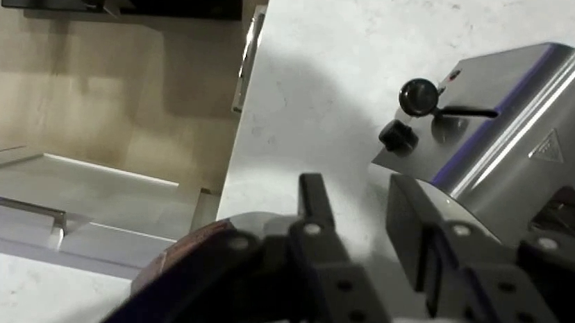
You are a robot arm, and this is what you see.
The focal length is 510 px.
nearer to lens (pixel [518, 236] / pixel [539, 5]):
pixel [518, 236]
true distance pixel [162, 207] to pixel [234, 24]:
64.8 cm
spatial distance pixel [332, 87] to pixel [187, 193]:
78.7 cm
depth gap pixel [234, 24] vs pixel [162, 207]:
43.3 cm
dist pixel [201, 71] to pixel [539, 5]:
102.0 cm
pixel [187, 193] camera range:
122.6 cm
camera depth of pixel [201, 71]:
141.8 cm
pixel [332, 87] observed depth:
51.0 cm
